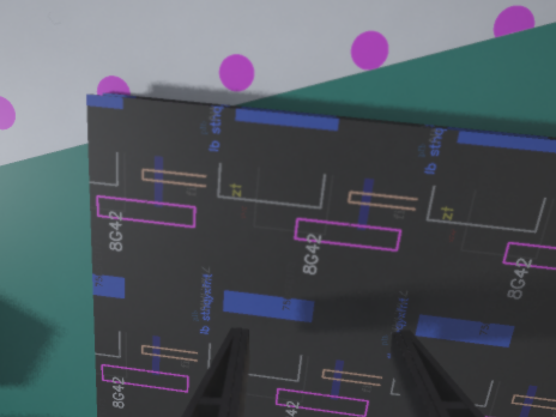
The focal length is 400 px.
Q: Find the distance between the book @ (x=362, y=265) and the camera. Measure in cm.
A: Roughly 10.8 centimetres.
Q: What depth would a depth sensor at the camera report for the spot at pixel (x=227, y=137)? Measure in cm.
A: 9.9 centimetres.
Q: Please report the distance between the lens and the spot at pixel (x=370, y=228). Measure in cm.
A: Roughly 10.4 centimetres.
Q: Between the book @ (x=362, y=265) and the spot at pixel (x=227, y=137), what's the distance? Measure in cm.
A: ~4.9 centimetres
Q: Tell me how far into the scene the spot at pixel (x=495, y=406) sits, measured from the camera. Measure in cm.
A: 11.9 centimetres, roughly.
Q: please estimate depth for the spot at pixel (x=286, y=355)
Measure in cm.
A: Roughly 11.8 centimetres.
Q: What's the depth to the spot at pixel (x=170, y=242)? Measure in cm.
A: Approximately 10.9 centimetres.
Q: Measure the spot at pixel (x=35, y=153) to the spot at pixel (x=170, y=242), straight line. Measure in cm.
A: 4.9 centimetres
